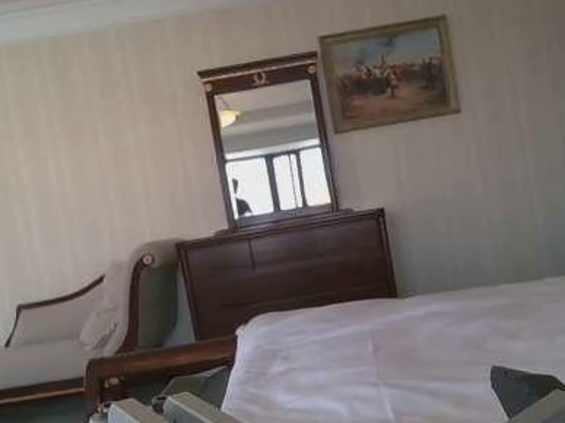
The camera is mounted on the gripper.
### Is it the case that point (x=124, y=320) is closer to the camera than point (x=194, y=89)? Return a boolean.
True

### Need depth of point (x=180, y=203) from the camera. Answer in feet. No need to be exact. Digits only.
12

### At what distance from the camera does point (x=359, y=41) appear, in feet? No need to be exact. Digits only.
12

### Where along the depth axis is point (x=409, y=197), counting from the camera, in feet? No need to be exact. Digits only.
12

### What's the camera's distance to point (x=467, y=254), in feet? No need to be exact. Digits only.
12

### does point (x=556, y=344) exceed 2 feet in distance from the camera
Return a boolean.
True

### Distance, point (x=556, y=344) to point (x=467, y=254), in feet? No need to be exact. Digits only.
9

### What's the 3D distance point (x=409, y=197) to point (x=359, y=41), in feet? No need to be exact. Digits only.
3

